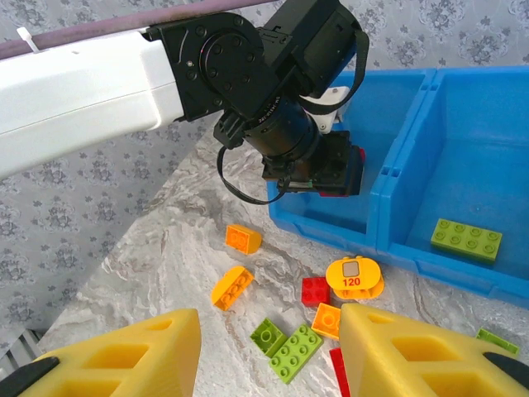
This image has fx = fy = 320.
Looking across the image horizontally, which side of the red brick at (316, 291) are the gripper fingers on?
Left
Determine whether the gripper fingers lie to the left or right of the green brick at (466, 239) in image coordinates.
Left
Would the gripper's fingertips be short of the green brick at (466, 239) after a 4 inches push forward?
Yep
